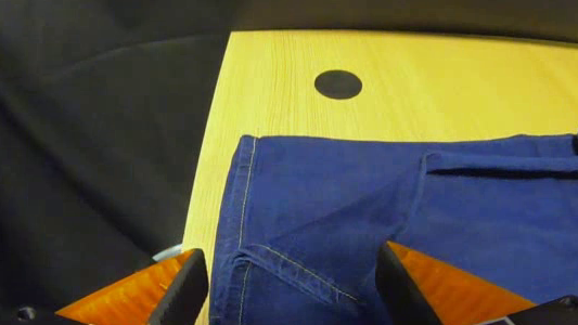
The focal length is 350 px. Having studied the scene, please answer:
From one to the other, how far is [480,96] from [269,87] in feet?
0.838

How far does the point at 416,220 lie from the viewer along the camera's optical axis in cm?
26.1

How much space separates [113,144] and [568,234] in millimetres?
657

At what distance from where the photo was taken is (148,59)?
44.8 centimetres

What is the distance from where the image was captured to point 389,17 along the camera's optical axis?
42.7 centimetres

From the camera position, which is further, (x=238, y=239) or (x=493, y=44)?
(x=493, y=44)

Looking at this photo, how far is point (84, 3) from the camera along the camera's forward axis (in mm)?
343

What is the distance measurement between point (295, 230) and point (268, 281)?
0.050 m

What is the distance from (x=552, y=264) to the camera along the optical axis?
214 millimetres

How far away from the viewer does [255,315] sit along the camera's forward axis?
8.53 inches

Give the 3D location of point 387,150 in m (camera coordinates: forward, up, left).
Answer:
(0.312, 0.011, -0.091)

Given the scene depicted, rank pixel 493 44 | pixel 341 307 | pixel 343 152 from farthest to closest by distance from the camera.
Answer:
pixel 493 44, pixel 343 152, pixel 341 307

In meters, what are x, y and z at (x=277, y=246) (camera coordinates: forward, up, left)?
(0.253, -0.072, 0.009)

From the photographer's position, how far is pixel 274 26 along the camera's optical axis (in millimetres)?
438

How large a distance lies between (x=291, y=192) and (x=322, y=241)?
0.189 feet

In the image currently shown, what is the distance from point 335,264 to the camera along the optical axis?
0.787ft

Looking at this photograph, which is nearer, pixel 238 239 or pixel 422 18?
pixel 238 239

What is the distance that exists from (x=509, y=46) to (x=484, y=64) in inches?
3.67

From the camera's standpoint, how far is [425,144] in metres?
0.313

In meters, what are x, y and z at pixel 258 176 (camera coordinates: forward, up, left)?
(0.304, -0.014, 0.027)

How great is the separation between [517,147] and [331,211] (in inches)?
8.12

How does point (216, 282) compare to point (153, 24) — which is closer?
point (216, 282)

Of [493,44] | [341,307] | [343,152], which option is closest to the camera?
[341,307]
